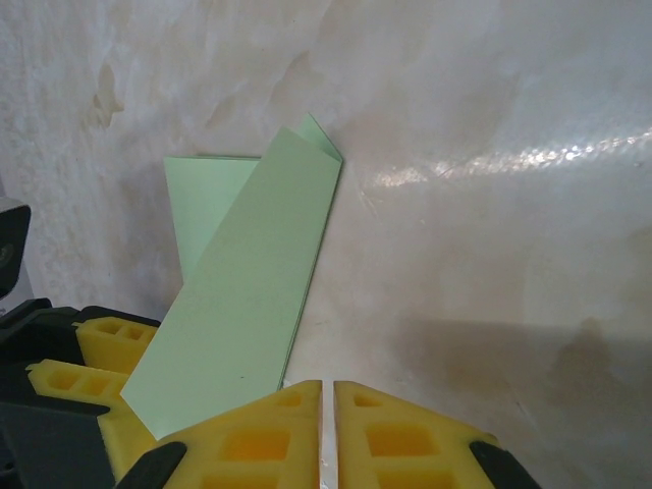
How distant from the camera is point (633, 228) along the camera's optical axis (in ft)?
0.204

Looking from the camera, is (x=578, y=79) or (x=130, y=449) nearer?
(x=578, y=79)

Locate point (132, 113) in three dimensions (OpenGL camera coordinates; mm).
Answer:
(-92, 65, -190)

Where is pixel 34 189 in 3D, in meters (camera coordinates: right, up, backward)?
(-0.308, 0.062, -0.418)

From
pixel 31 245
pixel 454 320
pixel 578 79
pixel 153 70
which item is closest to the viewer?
pixel 578 79

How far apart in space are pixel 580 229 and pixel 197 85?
0.427 ft

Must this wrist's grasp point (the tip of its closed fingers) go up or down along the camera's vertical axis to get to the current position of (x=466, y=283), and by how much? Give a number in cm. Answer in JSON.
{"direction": "up", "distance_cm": 2.8}

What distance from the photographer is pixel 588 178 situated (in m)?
0.065

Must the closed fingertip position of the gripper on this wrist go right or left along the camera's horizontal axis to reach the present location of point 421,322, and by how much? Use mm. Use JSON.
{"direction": "right", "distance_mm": 22}

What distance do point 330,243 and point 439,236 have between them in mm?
34

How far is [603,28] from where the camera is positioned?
59 mm

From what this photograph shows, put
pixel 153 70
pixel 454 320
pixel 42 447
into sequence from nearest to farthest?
1. pixel 454 320
2. pixel 42 447
3. pixel 153 70

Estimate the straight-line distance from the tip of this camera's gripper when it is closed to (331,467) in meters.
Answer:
0.058

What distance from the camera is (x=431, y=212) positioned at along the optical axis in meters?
0.087

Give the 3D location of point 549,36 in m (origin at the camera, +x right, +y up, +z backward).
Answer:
(0.036, 0.035, -0.064)

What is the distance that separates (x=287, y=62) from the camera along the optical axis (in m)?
0.108

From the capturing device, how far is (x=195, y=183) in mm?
150

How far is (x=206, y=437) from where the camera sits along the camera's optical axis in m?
0.065

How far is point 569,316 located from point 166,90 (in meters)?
0.160

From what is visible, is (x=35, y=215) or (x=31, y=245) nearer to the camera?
(x=35, y=215)

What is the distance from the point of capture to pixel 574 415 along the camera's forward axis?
0.246 ft

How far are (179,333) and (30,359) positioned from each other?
0.378ft

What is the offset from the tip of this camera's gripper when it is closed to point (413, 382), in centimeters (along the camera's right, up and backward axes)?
(2.1, 0.1, -0.8)

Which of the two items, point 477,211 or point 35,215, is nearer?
point 477,211

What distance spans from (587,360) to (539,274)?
1.7cm

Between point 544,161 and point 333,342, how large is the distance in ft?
0.250

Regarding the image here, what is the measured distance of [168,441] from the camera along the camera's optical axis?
6.4cm
